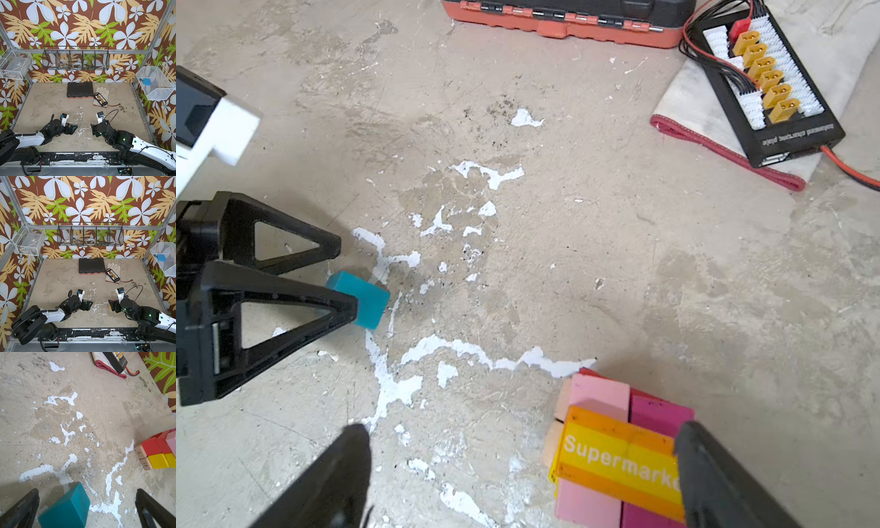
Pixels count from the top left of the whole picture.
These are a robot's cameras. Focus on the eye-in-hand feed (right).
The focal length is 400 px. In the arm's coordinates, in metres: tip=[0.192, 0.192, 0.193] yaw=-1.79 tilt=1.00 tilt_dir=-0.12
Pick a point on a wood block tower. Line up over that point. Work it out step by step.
Wood block tower: pixel (591, 498)
Going straight down, the gripper lands at: (553, 457)
Error right in the image ≈ 0.019 m
Error up in the image ≈ -0.016 m
Image right, in the arm's axes = (cos(yaw), sin(yaw)) = (cos(-1.79), sin(-1.79)) = (-0.217, -0.976)
Image up, in the arm's axes = (-sin(yaw), cos(yaw)) = (0.976, -0.217)
Move = error right × image right + error up × image up = 0.019 × (-0.217, -0.976) + (-0.016) × (0.976, -0.217) = (-0.020, -0.015) m
New position = tip + move = (0.192, 0.192) + (-0.020, -0.015) = (0.172, 0.177) m
Length of the move = √((-0.020)² + (-0.015)²) = 0.025 m
Already lined up (within 0.02 m)? 0.025 ≥ 0.02, so no
